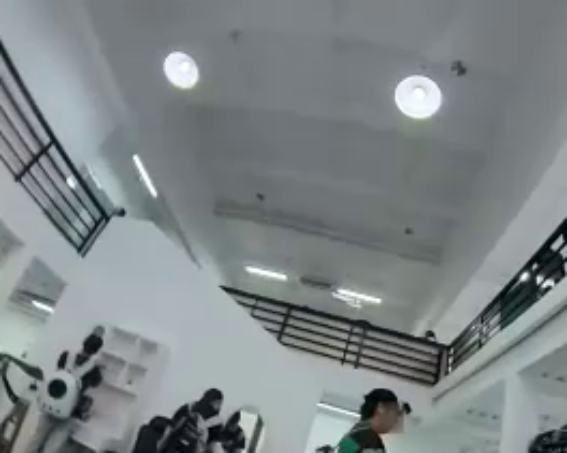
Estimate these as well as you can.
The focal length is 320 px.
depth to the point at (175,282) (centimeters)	372.9
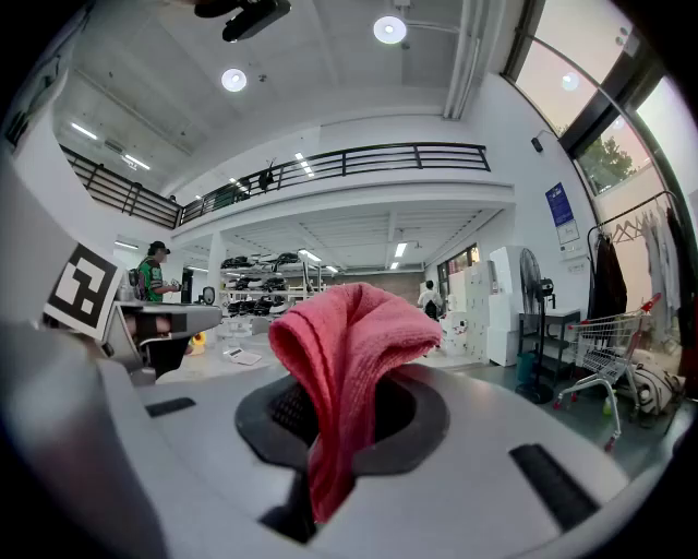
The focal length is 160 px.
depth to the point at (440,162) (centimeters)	244.0
